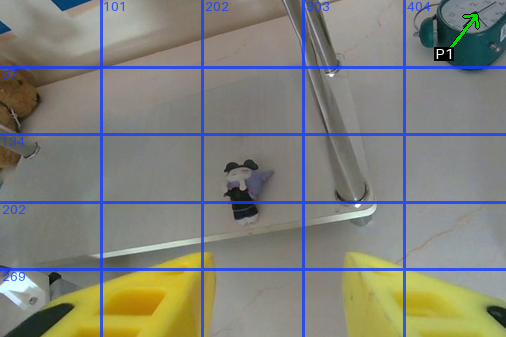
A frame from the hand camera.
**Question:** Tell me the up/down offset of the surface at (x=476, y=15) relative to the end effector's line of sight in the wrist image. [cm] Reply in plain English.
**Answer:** The up/down move of the end effector in its own frame that lines it up with the surface at (x=476, y=15) is 3.7 centimetres up.

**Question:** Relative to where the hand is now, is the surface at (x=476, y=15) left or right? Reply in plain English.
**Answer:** Compared with the jaws, the surface at (x=476, y=15) is off to the right.

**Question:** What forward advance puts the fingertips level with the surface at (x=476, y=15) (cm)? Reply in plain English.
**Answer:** The forward offset of the surface at (x=476, y=15) from the gripper's fingertips along the tool axis is 33.4 centimetres.

